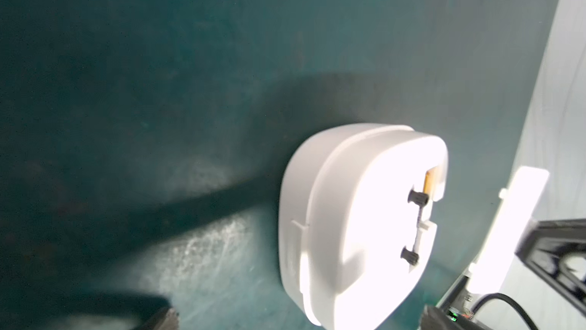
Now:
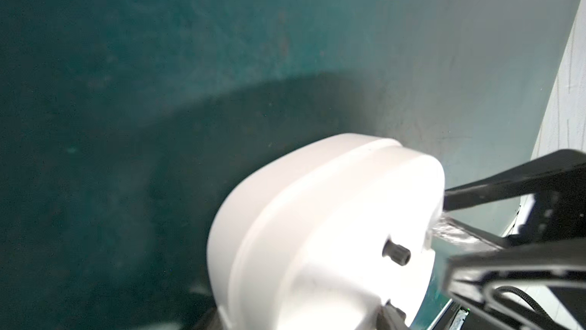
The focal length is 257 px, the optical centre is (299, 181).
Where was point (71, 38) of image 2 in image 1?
[155, 42]
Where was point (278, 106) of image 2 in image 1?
[293, 105]
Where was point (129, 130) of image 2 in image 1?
[185, 113]
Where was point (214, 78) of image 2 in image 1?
[248, 79]
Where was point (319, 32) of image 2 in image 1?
[326, 49]
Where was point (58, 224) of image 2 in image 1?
[129, 181]
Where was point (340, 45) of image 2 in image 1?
[343, 60]
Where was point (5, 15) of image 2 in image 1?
[117, 24]
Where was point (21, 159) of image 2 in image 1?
[112, 127]
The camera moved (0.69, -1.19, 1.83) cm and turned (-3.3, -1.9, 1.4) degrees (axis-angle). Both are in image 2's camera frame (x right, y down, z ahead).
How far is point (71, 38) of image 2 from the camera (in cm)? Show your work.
Match in image 1: (155, 42)
Lens distortion: small, but non-square pixels can throw off triangulation
Depth by eye ≈ 4.9 cm
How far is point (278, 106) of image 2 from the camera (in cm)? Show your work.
Match in image 1: (293, 105)
Lens distortion: small
Corrected for the turn = (293, 105) rotated by (3.3, 1.9, -1.4) degrees = (299, 89)
Parallax in x = 299 - 278 = 21 px
Pixels from centre = 299 - 299 = 0 px
Depth = (focal length × move right - pixels from centre × move ahead) / parallax = (257 × 0.69 - 0 × 1.83) / 21 = (177.33 - 0) / 21 = 177.33 / 21 = 8.4 cm
